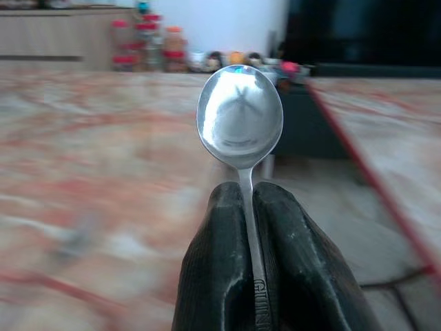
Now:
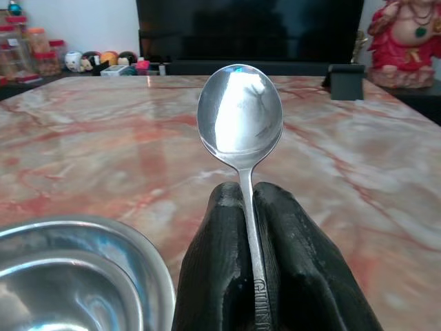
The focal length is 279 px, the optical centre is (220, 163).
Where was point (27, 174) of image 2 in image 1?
[75, 161]
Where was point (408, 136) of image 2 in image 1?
[405, 140]
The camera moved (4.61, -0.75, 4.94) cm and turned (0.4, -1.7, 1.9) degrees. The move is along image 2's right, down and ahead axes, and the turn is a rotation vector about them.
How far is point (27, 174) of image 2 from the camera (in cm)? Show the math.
Same point in image 1: (75, 161)
Lens distortion: small
With the camera's turn undone = (75, 161) rotated by (-0.4, 1.7, -1.9) degrees = (85, 168)
Shift in x = 85 - 27 = 58 px
Pixels from centre = 85 - 220 = -135 px
Depth = (focal length * move right - pixels from centre * move ahead) / shift = (279 * 4.61 - (-135) * 4.94) / 58 = (1286.19 - (-666.9)) / 58 = 1953.09 / 58 = 33.7 cm
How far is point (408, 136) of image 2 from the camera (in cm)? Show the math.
Same point in image 1: (405, 140)
Lens distortion: small
With the camera's turn undone = (405, 140) rotated by (-0.4, 1.7, -1.9) degrees = (416, 135)
Shift in x = 416 - 408 = 8 px, too small to triangulate
Estimated depth: about 39.7 cm
